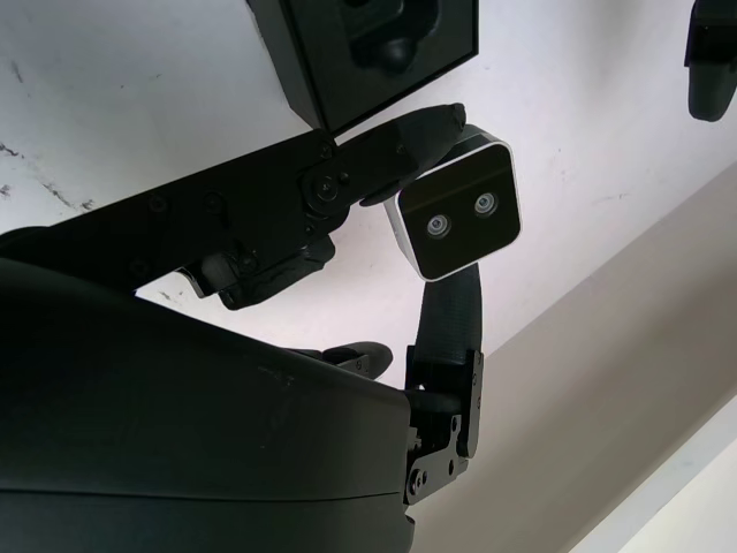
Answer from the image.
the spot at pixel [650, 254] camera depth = 661 mm
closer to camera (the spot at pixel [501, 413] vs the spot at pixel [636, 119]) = the spot at pixel [636, 119]
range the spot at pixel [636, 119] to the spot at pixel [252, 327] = 389 mm
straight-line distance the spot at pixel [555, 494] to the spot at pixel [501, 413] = 127 mm
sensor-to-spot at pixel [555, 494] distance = 609 mm
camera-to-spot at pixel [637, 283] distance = 673 mm
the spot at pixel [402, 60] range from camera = 187 mm
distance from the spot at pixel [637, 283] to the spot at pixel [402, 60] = 623 mm
